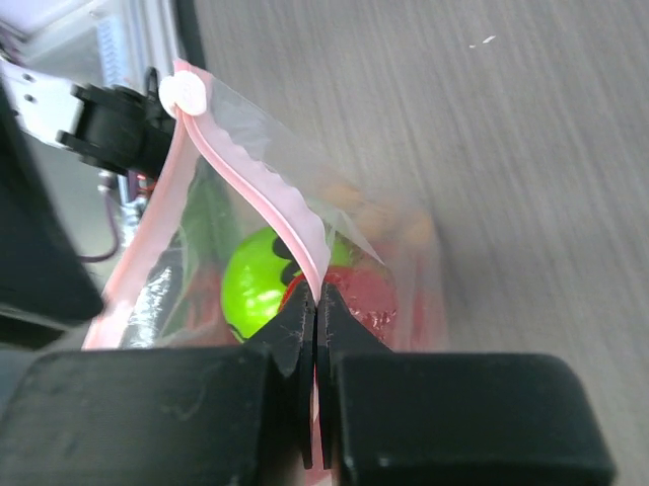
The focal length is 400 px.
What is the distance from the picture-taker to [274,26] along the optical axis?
1.651 feet

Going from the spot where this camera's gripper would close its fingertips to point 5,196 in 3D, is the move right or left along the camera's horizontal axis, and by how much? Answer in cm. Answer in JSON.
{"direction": "left", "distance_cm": 8.5}

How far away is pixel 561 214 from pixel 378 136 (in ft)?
0.662

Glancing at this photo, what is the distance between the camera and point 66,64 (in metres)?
0.611

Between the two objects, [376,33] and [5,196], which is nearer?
[5,196]

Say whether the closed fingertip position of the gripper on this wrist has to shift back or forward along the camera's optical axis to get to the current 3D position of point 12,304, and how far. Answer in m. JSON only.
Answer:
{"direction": "back", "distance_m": 0.049}

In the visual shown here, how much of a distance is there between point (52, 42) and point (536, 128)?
2.349 ft

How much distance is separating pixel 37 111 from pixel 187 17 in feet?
0.935

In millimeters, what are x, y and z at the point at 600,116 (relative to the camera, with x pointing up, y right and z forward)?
(121, 264, 377)

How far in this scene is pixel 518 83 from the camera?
1.323ft

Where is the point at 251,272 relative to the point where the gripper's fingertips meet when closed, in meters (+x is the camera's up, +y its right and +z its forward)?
(0.002, -0.037, 0.065)

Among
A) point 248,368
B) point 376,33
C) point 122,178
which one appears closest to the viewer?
point 248,368

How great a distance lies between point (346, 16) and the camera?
47.2 centimetres

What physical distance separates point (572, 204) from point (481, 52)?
18.5 centimetres

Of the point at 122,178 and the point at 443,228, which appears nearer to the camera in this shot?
the point at 443,228

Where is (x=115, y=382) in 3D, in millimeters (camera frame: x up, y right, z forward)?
(-12, -18, 34)

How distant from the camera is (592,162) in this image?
1.230 feet

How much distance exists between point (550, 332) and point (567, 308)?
28 millimetres

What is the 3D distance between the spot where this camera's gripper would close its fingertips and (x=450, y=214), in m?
0.297

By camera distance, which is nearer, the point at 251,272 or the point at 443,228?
the point at 251,272

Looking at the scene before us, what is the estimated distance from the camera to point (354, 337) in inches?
3.56

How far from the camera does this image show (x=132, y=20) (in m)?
0.577

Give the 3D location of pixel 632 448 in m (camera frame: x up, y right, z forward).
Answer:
(-0.179, 0.266, 0.342)

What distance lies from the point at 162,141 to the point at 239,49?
15.9cm

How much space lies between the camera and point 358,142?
45.1cm

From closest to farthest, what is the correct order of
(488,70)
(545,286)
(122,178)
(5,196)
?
(5,196) → (545,286) → (488,70) → (122,178)

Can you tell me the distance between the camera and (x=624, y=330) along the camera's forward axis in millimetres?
353
